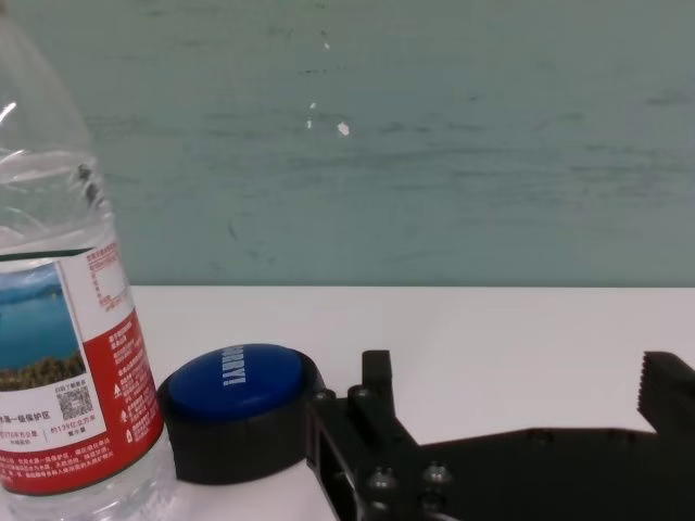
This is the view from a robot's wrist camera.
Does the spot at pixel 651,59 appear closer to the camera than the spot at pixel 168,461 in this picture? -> nope
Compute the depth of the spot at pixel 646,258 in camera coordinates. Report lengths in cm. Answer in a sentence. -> The range from the camera to the spot at pixel 646,258 is 45.6cm.
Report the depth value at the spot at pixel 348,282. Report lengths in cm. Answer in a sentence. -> The estimated depth of the spot at pixel 348,282 from the camera is 52.5cm.
